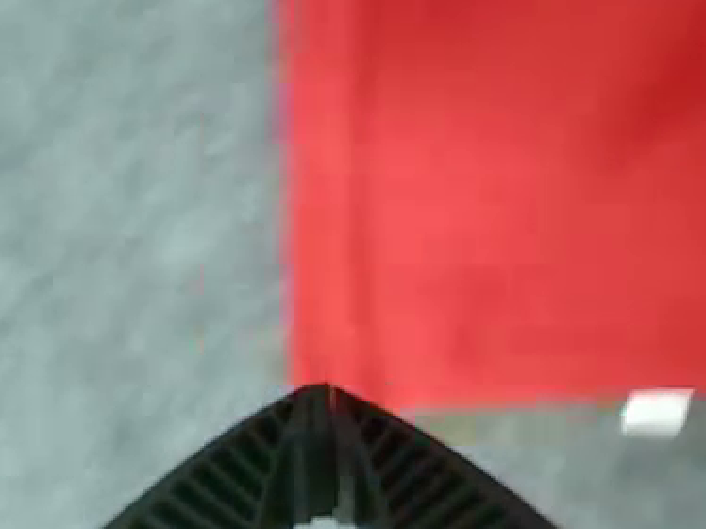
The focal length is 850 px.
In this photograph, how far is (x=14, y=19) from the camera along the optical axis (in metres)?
0.21

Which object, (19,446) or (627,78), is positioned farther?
(19,446)

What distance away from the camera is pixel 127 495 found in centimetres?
22.9

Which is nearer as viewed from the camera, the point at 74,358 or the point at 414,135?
the point at 414,135

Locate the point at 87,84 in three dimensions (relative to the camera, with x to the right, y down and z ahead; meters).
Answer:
(-0.065, -0.044, 0.212)

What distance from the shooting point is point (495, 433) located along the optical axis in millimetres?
215

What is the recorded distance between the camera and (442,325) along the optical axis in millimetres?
211

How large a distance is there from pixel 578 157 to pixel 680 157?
0.02m

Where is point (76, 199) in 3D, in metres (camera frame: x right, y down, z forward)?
(-0.069, -0.016, 0.217)

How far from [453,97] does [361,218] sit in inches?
1.44

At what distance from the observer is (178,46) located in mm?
207

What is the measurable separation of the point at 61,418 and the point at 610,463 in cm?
14.3

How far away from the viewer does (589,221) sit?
20.2 centimetres

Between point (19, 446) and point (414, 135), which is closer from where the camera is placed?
point (414, 135)

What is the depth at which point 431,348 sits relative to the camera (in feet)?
0.70

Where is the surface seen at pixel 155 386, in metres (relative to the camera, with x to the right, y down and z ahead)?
(-0.051, 0.032, 0.223)

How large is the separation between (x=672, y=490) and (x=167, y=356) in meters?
0.13

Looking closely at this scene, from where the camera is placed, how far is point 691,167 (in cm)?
19.6

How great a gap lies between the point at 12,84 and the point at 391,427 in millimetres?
145

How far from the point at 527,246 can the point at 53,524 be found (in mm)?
147

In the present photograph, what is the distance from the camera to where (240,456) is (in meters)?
0.11
